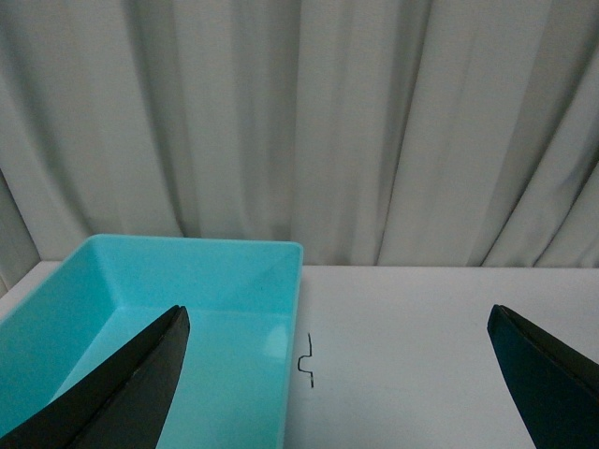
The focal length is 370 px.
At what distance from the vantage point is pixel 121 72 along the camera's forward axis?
1.266 feet

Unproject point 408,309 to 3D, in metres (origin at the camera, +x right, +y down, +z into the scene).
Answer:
(0.140, 0.101, 0.478)

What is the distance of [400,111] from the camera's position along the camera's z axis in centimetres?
43.2

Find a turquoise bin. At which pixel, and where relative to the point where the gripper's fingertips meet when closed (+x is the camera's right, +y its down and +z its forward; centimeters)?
(104, 319), offset (-24.1, 8.5, 34.0)

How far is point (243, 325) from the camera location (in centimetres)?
44.3

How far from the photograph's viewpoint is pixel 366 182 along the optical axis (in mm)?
472

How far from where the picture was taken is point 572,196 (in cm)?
48.7

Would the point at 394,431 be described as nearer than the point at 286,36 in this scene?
Yes

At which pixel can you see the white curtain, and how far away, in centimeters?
(299, 123), 42.2 centimeters

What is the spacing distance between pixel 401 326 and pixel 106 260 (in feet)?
1.18

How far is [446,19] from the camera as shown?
35.9 cm

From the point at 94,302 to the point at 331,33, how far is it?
390 millimetres

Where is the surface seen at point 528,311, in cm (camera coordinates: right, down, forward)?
(29.5, 10.4, 47.6)

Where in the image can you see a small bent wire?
[310, 350]

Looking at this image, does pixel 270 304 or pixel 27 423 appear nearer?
pixel 27 423

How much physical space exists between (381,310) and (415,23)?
0.33m

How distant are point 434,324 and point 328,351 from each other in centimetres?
14.0

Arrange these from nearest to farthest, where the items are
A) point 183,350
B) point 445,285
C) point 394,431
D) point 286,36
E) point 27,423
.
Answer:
point 27,423 < point 183,350 < point 394,431 < point 286,36 < point 445,285

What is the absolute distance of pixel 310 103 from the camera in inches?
16.10

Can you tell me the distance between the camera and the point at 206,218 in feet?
1.64
